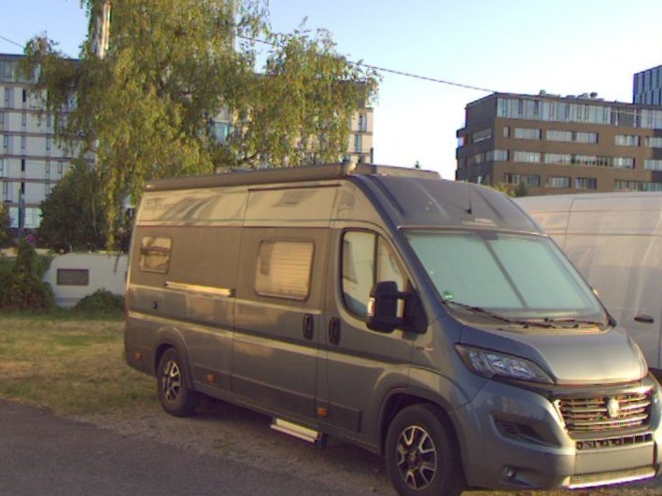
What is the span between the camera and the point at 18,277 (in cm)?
3055

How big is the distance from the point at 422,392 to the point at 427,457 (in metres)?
0.63

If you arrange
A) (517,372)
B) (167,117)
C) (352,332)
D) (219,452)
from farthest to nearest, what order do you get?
(167,117) > (219,452) > (352,332) > (517,372)

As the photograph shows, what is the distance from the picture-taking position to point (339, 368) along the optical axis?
24.3 ft

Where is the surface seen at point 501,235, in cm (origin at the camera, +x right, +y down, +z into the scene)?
(139, -10, 773)

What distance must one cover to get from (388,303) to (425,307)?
0.29 metres

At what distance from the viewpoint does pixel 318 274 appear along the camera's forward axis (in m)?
7.59

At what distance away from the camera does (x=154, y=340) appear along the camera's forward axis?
10.3 metres

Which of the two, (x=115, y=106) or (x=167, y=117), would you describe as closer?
(x=115, y=106)

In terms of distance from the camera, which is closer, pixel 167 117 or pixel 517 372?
pixel 517 372

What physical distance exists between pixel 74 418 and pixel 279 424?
2034mm

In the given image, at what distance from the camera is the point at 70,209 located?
74.2 meters

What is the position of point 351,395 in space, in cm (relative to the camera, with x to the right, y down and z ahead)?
(15, 114, 733)

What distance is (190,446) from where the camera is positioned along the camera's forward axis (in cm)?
791

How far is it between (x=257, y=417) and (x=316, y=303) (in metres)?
2.52

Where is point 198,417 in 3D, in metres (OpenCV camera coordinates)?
(-1.36, 1.67, 9.25)

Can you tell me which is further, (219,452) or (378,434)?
(219,452)

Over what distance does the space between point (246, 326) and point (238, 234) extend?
3.06 feet

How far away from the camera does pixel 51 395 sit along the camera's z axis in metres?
9.87

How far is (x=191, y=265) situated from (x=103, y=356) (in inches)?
178

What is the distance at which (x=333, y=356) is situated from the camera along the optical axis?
751cm

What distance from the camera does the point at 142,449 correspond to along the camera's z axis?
7530mm

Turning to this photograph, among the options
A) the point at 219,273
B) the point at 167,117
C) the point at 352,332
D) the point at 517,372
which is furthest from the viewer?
the point at 167,117
